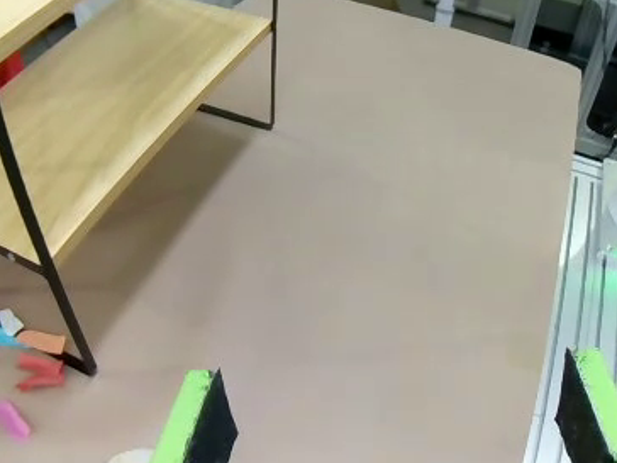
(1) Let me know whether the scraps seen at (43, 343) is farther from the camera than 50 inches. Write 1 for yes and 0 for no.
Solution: 0
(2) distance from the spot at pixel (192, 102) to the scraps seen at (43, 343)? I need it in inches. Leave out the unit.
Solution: 10.9
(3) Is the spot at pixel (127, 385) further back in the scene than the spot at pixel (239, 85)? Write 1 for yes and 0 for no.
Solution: 0
